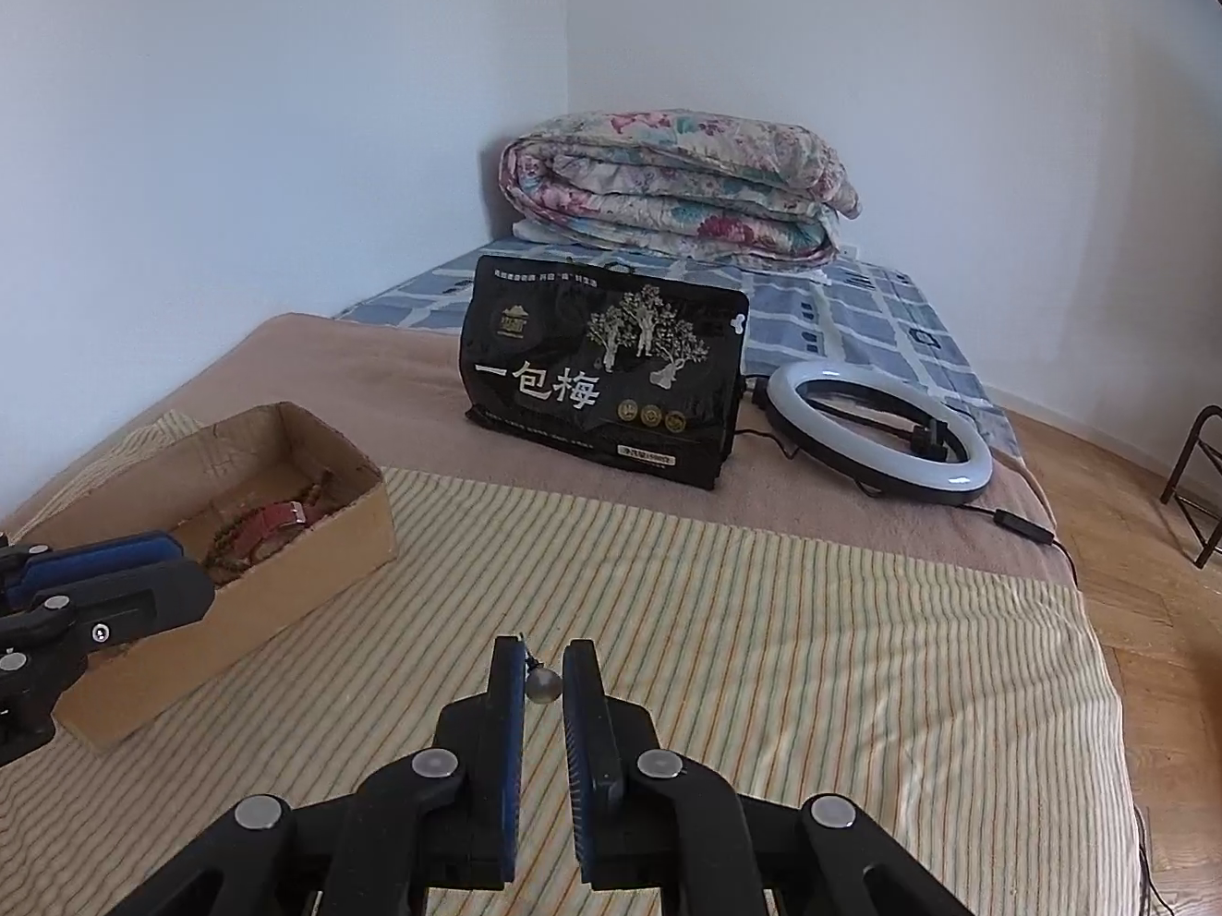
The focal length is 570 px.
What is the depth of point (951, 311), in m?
1.221
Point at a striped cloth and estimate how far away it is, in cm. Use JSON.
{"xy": [951, 698], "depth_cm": 25.9}
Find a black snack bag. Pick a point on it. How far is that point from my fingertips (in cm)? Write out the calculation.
Where the fingertips would meet: pixel (537, 661), depth ~ 12.9 cm
Black snack bag: pixel (618, 368), depth ~ 43.2 cm
Forward = object depth - fingertip depth = 43.2 - 12.9 = 30.3 cm
Right of the fingertips ~ 6.5 cm
Down from the fingertips ~ -14.2 cm
Straight-line distance = sqrt(forward**2 + right**2 + down**2) = sqrt(30.3**2 + 6.5**2 + (-14.2)**2) = 34.1 cm
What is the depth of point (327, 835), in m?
0.067
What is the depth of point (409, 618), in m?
0.329
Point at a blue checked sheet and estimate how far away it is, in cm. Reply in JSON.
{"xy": [853, 310], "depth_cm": 88.4}
